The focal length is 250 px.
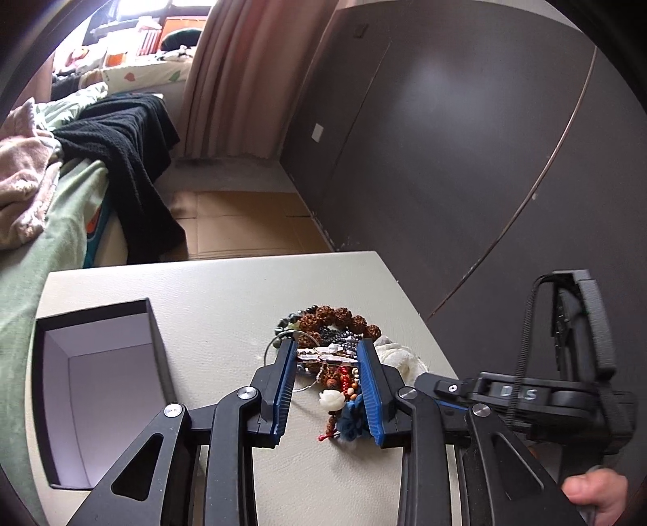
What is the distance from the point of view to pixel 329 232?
1058mm

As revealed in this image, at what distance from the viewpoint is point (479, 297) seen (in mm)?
510

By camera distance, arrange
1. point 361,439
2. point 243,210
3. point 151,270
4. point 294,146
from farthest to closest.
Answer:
point 294,146
point 243,210
point 151,270
point 361,439

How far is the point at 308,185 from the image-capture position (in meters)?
1.190

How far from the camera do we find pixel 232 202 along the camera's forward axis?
3.446 ft

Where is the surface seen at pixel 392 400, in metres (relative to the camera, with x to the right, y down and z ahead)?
(0.023, 0.041, 0.076)

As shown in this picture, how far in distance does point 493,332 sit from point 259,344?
1.740 feet

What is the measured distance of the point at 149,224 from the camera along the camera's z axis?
1.833ft

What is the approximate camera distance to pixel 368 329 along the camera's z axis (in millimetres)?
223

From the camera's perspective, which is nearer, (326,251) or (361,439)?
(361,439)

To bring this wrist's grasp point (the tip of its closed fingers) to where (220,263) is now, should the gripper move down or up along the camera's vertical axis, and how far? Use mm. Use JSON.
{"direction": "up", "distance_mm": 53}

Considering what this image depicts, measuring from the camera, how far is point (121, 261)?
0.489 m

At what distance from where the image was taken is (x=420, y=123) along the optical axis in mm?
584

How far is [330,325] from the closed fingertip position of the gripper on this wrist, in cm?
9.1

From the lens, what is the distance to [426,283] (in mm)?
650

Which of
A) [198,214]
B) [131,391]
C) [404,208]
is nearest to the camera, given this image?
[131,391]

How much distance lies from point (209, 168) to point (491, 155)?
4.372 ft

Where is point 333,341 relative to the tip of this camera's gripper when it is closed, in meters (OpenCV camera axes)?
(0.007, 0.016, 0.075)

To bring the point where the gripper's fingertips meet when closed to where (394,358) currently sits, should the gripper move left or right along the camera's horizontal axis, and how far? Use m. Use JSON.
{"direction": "right", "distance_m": 0.057}

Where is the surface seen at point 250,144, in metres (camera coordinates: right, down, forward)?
(-0.446, -0.815, 1.280)

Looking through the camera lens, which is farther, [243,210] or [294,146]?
[294,146]

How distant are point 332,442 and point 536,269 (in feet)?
1.666

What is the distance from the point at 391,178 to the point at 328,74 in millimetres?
767

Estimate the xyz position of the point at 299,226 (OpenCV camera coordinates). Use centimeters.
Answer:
(-11.5, -24.0, 107.7)

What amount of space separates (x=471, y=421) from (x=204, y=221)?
1047 mm

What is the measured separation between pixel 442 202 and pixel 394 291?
417 millimetres
